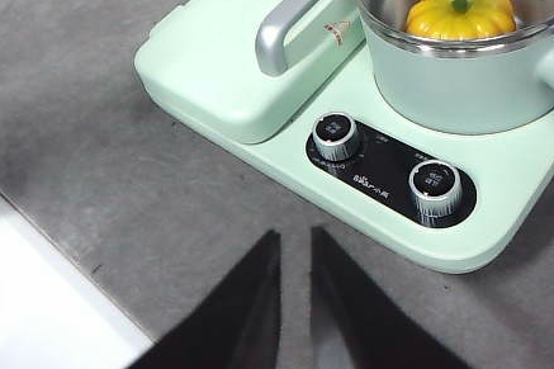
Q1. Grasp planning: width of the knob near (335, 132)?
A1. 3.1 cm.

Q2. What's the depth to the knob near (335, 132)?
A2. 41.8 cm.

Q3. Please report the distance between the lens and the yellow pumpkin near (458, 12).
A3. 42.3 cm.

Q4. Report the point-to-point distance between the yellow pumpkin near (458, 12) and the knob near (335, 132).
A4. 12.7 cm.

